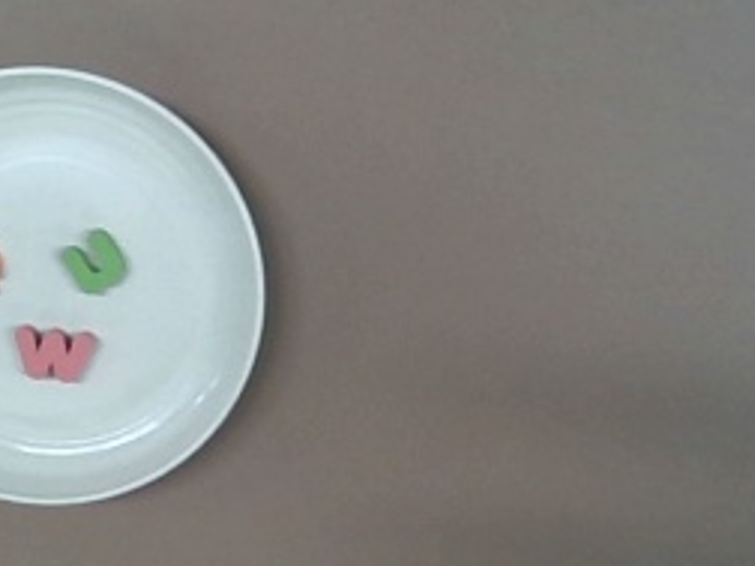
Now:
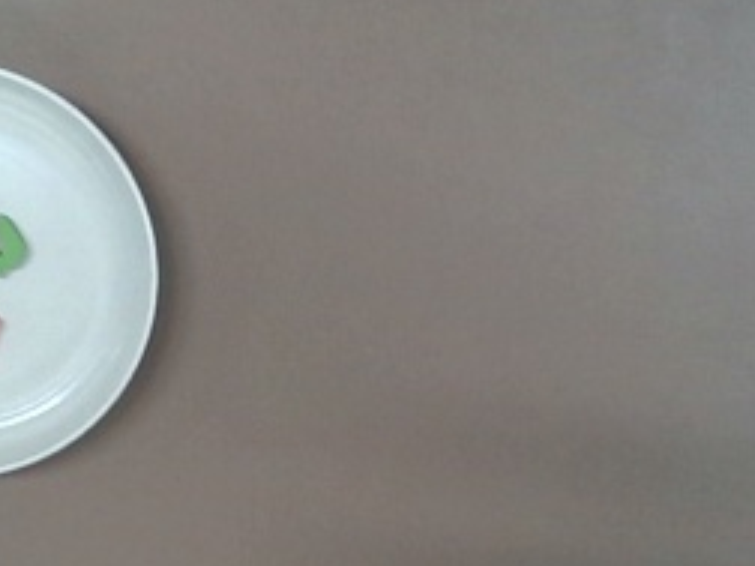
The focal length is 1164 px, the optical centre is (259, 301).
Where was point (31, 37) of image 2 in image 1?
[132, 41]
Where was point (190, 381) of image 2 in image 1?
[295, 406]
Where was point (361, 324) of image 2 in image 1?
[478, 349]
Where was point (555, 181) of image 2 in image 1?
[694, 197]
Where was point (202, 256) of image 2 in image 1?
[310, 274]
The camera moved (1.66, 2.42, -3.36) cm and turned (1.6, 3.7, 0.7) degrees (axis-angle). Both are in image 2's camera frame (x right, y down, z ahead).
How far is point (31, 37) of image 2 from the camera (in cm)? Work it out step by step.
In image 1: (132, 41)
Lens distortion: small
With the camera's turn undone = (132, 41) rotated by (-1.6, -3.7, -0.7) degrees = (53, 75)
Shift in y = 75 − 37 = 38 px
Pixels from centre = 75 − 301 = -226 px
Depth = (focal length × move down − pixels from centre × move ahead) / shift = (1164 × 2.42 − (-226) × (-3.36)) / 38 = (2816.88 − 759.36) / 38 = 2057.52 / 38 = 54.1 cm
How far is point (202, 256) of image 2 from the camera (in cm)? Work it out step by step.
In image 1: (310, 274)
Lens distortion: small
With the camera's turn undone = (310, 274) rotated by (-1.6, -3.7, -0.7) degrees = (235, 306)
Shift in y = 306 − 256 = 50 px
Pixels from centre = 306 − 301 = 5 px
Depth = (focal length × move down − pixels from centre × move ahead) / shift = (1164 × 2.42 − 5 × (-3.36)) / 50 = (2816.88 − (-16.8)) / 50 = 2833.68 / 50 = 56.7 cm
